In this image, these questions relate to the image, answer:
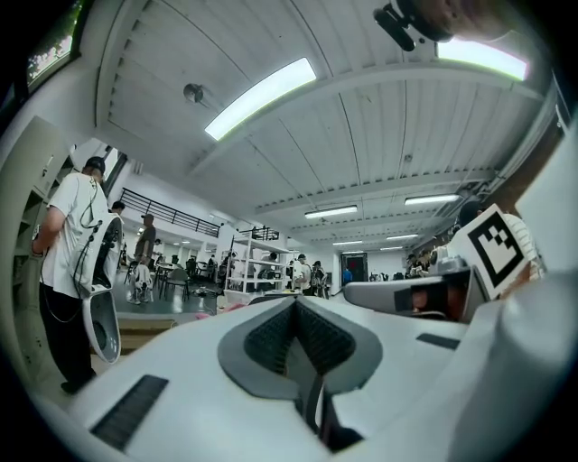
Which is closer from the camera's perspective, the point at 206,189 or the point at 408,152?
the point at 408,152

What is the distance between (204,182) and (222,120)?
66.99 inches

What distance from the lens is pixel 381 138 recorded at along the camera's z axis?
1413 mm

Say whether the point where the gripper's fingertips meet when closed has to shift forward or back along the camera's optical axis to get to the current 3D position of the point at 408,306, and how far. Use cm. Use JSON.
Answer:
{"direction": "back", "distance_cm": 2.1}

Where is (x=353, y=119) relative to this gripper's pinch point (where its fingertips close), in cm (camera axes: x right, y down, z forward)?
(71.4, -134.1, 114.0)

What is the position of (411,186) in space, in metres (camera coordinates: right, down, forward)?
(2.202, -0.802, 1.969)

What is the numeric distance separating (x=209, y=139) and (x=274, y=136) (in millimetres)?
923

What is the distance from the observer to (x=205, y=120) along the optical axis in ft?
4.141

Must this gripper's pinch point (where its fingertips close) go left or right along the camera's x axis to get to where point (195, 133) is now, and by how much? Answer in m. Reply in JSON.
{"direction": "left", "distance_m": 1.328}

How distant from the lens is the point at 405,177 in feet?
6.542

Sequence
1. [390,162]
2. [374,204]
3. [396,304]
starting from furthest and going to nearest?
1. [374,204]
2. [390,162]
3. [396,304]

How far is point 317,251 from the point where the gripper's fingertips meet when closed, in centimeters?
484.6

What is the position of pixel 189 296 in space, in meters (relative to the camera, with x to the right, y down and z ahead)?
(-2.701, 1.765, 2.897)

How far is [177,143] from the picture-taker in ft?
4.985

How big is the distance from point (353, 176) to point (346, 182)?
0.210 m

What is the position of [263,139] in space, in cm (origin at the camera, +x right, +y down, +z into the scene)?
(-38.0, -122.2, 162.3)

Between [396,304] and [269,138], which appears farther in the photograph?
[269,138]

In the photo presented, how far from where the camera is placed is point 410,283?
0.096 metres

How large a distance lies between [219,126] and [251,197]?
202.9cm

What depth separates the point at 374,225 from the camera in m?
3.754

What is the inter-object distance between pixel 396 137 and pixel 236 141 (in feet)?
6.781

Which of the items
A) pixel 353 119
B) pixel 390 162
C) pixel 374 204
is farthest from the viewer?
pixel 374 204

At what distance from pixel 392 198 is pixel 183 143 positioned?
4.134m

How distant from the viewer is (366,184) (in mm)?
2357

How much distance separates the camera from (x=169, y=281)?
225.2 centimetres

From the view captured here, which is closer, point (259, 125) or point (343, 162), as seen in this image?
point (259, 125)

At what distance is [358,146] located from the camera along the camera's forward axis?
5.276 ft
